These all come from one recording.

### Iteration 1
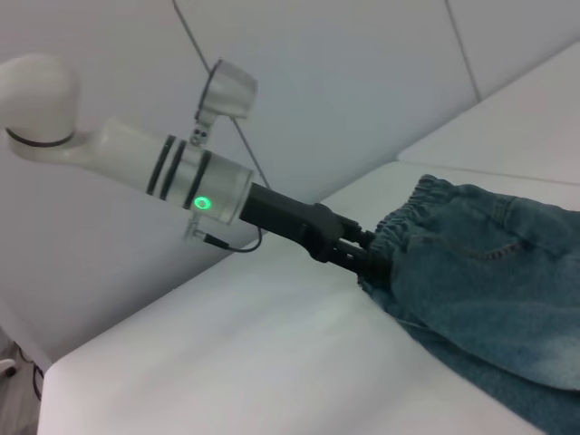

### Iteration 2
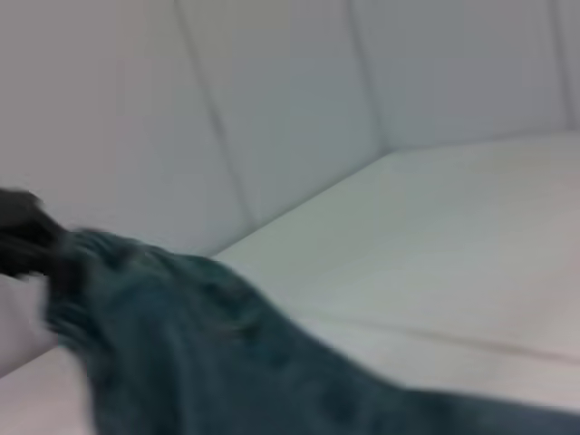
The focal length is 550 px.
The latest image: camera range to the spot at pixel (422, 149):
112 centimetres
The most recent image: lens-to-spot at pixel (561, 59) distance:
83 centimetres
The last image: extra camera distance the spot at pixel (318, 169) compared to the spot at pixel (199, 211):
17 centimetres
